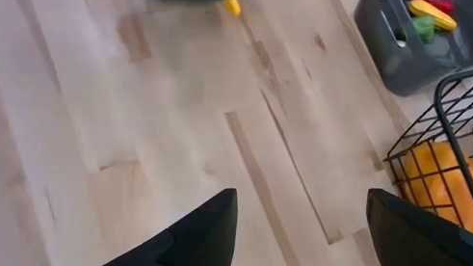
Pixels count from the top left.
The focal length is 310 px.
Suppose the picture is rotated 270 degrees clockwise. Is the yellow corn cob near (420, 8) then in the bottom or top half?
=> top
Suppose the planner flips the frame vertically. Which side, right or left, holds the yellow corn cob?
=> right
